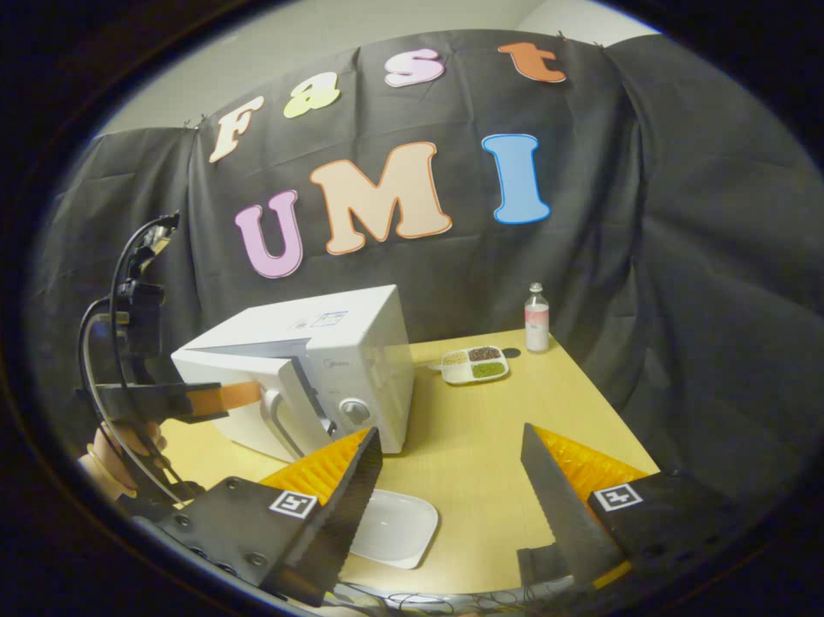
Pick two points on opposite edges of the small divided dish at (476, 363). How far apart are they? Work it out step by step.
Actual span: about 16.2 cm
Edge pixels: (439, 371), (507, 360)
Apparent span = sqrt((507 - 439)^2 + (371 - 360)^2) = 69 px
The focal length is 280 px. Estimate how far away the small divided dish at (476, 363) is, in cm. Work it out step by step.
Distance = focal length * actual span / apparent span = 280 * 16.2 / 69 = 65.7 cm
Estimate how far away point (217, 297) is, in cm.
77.4
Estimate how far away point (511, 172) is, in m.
0.612
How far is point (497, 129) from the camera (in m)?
0.560
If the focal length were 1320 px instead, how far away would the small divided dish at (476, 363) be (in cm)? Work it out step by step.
Distance = focal length * actual span / apparent span = 1320 * 16.2 / 69 = 309.9 cm
